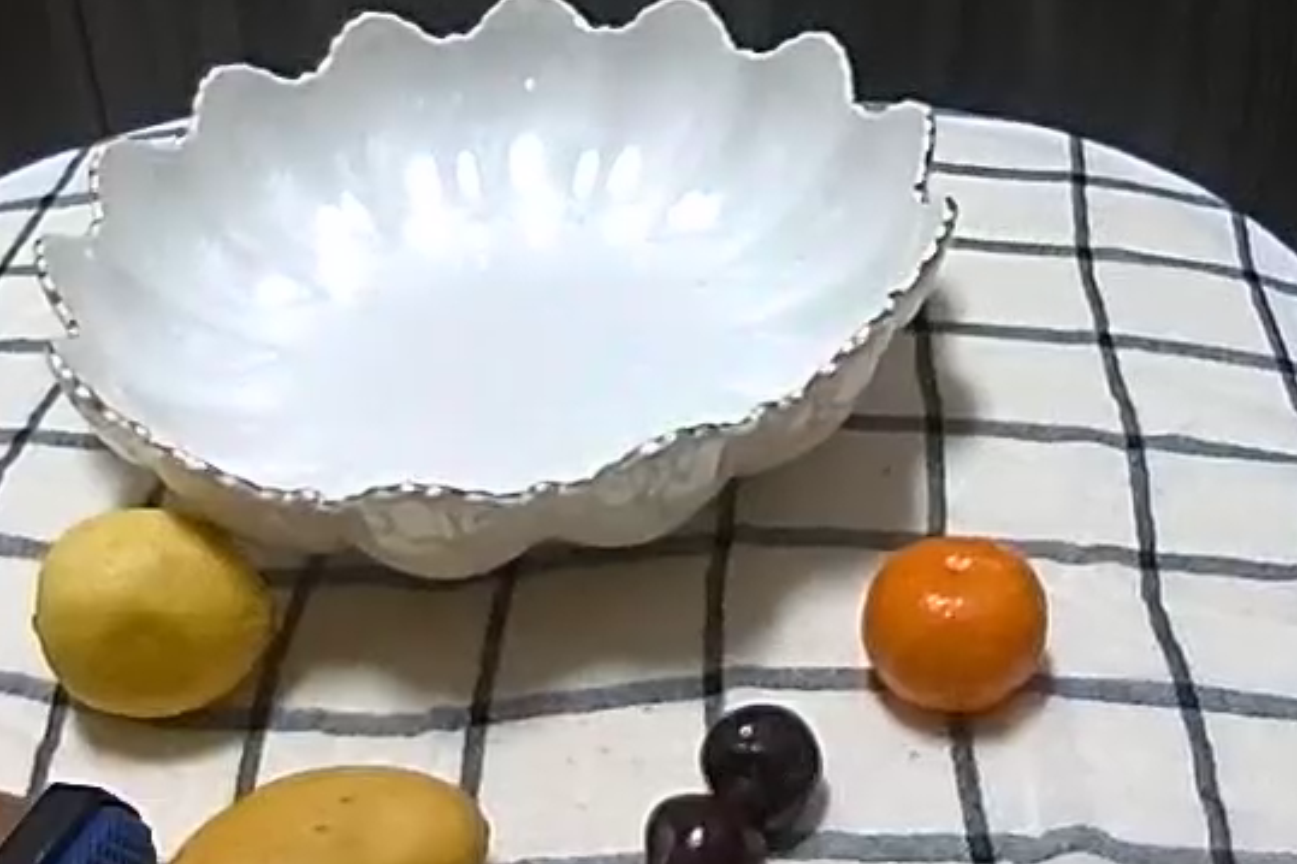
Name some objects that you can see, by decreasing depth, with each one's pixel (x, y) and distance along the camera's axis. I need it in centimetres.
1. orange tangerine: [954, 626]; 35.3 cm
2. yellow lemon: [145, 612]; 33.8 cm

